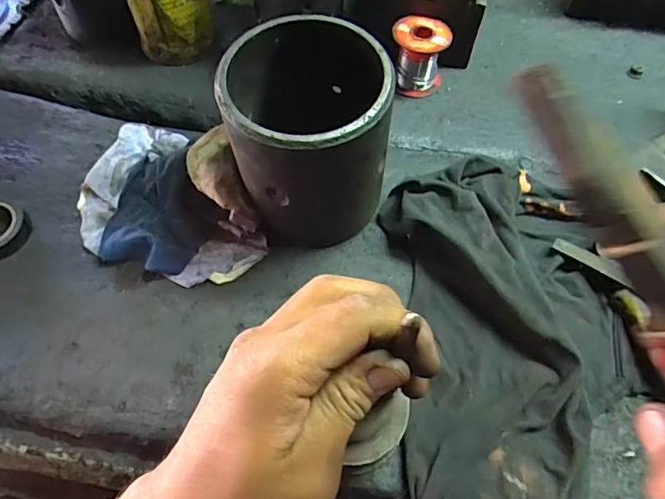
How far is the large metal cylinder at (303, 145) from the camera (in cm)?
35.3
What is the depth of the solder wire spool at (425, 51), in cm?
46.8
